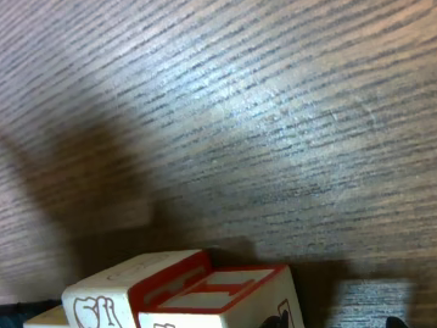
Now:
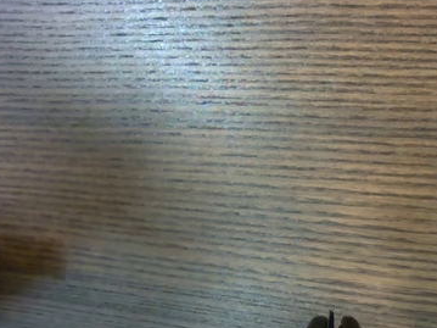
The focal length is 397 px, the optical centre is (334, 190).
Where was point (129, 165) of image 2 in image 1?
out of view
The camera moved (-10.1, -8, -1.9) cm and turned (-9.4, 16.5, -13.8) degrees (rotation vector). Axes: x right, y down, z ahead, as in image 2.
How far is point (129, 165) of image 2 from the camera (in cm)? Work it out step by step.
In image 1: out of view, so can't triangulate
Depth by eye: about 12.5 cm
